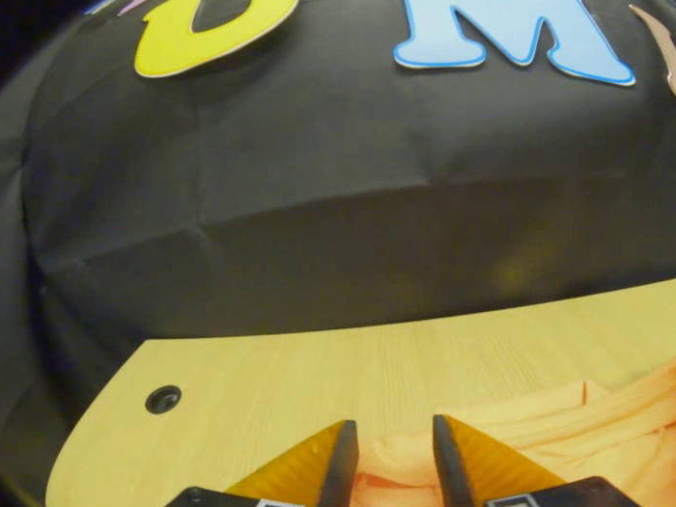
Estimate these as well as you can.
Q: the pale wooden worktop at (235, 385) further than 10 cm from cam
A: Yes
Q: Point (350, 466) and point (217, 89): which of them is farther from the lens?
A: Point (217, 89)
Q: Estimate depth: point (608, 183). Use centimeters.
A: Roughly 28.4 cm
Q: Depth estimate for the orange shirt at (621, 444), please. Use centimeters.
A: Roughly 10.5 cm
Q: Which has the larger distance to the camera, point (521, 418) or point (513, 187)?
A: Point (513, 187)
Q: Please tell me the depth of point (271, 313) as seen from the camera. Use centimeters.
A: Roughly 41.2 cm
